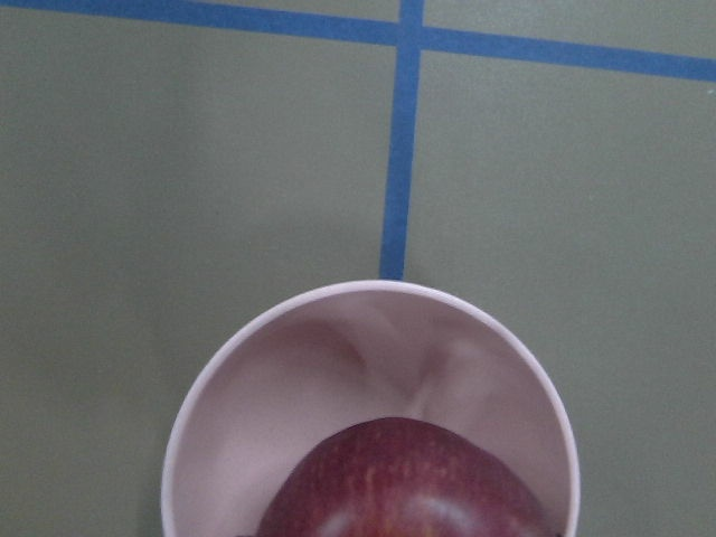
est. distance the spot at pixel column 606, row 506 to the spot at pixel column 458, row 195 (centimetres) = 14.2
the spot at pixel column 417, row 479 distance from viewpoint (centimetres) = 13.0
viewer distance to the spot at pixel column 606, row 506 (centimetres) = 21.2
true distance the spot at pixel column 417, row 479 to the spot at pixel column 142, row 160 (centimetres) = 15.7
